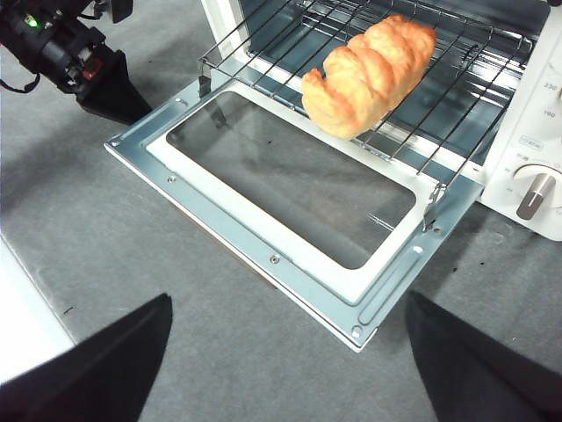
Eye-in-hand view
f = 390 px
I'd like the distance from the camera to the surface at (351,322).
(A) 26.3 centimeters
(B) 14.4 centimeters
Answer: A
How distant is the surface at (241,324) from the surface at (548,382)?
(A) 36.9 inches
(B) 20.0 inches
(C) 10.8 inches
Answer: C
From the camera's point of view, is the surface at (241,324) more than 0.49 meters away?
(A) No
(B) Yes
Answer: A
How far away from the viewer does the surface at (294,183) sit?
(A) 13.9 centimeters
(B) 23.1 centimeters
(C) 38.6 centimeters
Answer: C
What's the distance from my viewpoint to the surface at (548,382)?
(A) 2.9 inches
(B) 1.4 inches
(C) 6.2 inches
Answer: A
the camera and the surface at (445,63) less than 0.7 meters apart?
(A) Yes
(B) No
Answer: A
